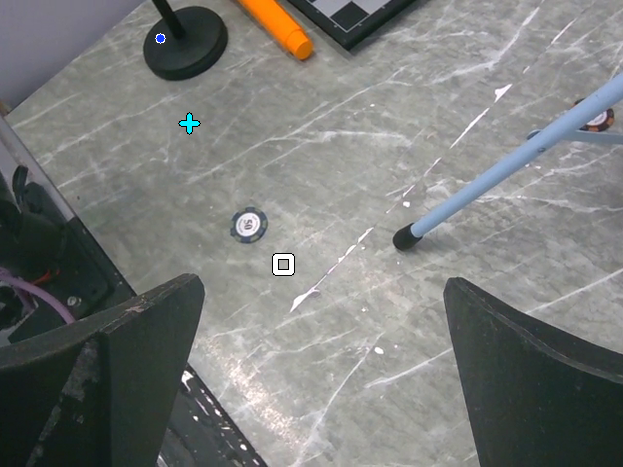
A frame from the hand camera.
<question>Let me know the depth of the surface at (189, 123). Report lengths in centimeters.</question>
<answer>52.0 cm</answer>
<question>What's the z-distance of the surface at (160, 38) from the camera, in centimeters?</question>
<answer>56.5 cm</answer>
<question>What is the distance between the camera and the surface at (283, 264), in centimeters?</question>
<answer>42.0 cm</answer>
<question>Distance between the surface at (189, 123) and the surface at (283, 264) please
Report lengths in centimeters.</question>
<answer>22.7 cm</answer>
